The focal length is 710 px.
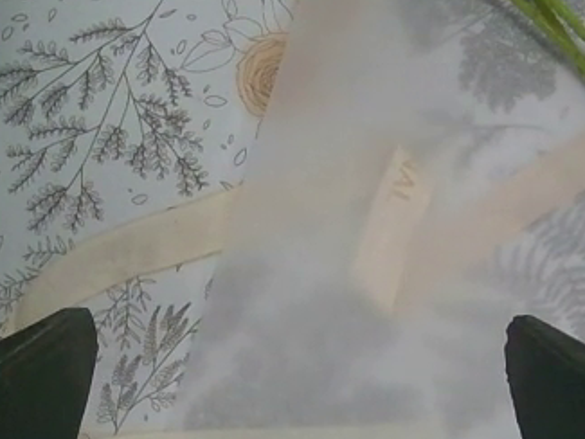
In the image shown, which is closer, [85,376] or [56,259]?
[85,376]

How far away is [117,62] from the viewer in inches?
12.70

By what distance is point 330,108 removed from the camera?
1.070ft

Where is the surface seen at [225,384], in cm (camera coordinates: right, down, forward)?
(-3.1, 7.7, 32.9)

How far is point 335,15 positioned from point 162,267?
0.459 feet

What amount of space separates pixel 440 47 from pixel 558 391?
0.24 m

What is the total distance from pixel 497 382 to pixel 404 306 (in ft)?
0.19

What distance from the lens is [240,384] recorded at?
32.9 cm

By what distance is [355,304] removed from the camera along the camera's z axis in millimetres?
329

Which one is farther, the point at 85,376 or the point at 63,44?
the point at 63,44

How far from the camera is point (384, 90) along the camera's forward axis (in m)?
0.33

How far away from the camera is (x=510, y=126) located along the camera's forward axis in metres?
0.33

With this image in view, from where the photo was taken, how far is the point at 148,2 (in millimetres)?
322

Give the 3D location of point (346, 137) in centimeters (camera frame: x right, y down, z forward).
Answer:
(2.5, -3.7, 32.7)

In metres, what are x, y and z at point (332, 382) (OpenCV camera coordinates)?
(0.019, 0.077, 0.330)

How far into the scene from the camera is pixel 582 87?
330 mm

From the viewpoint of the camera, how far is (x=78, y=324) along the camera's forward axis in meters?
0.14

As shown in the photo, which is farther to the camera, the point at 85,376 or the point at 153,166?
the point at 153,166

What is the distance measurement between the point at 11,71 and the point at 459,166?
0.21 meters

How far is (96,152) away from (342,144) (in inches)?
4.43

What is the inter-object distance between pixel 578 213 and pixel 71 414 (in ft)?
0.88
